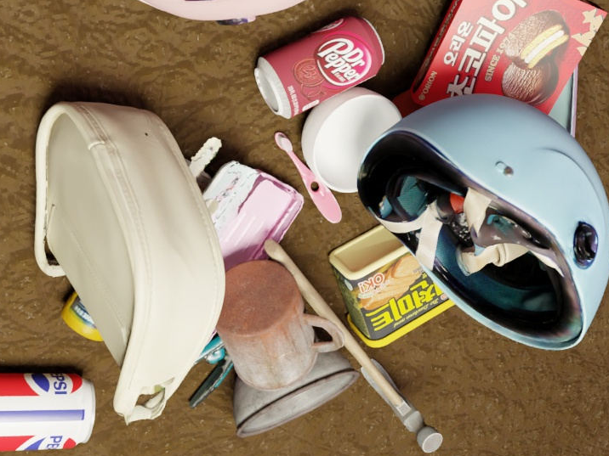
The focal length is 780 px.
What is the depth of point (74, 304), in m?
0.710
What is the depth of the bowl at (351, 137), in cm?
78.9
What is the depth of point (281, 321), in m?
0.709
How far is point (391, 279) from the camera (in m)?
0.843
